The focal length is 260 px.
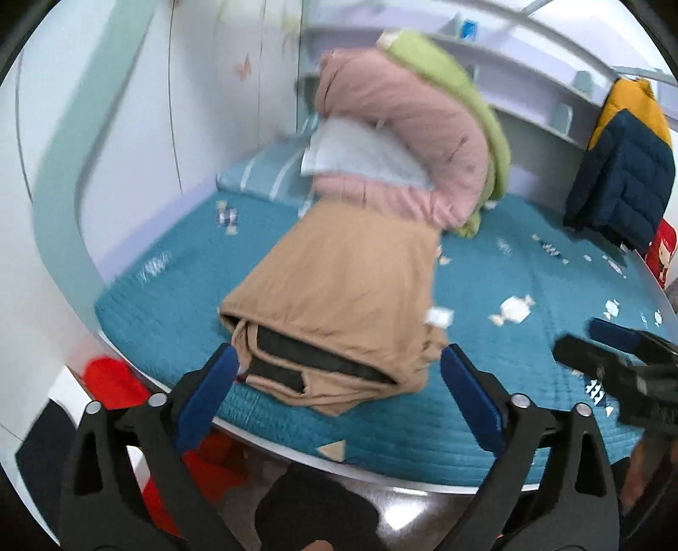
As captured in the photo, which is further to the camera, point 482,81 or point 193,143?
point 482,81

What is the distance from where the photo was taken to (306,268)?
12.47 inches

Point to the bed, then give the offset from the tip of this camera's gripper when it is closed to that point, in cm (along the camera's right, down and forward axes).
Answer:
[530,297], offset (45.0, 2.1, 35.8)

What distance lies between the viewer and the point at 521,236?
0.695 meters

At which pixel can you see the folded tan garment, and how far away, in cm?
[339, 288], 30.4 cm

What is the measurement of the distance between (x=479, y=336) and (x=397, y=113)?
51.8cm

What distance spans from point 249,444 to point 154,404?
28.2cm

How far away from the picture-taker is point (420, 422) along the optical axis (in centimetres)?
29.0

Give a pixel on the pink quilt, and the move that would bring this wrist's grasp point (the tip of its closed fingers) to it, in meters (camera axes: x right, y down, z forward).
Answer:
(407, 127), offset (0.164, -0.384, 0.406)

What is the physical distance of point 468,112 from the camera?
494 millimetres

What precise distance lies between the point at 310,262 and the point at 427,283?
0.152m

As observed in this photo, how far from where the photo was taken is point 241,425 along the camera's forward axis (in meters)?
0.272

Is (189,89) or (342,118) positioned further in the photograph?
(342,118)

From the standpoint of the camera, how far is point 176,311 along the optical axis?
38.3 cm

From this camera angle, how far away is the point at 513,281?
1.725 feet

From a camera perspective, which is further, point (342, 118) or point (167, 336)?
point (342, 118)

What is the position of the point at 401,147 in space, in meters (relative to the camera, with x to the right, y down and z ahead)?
(0.155, -0.315, 0.582)

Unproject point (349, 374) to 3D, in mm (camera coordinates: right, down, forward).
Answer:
(12, 112, 273)

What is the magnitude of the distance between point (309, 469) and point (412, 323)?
219mm

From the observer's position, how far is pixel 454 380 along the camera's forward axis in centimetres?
9.4
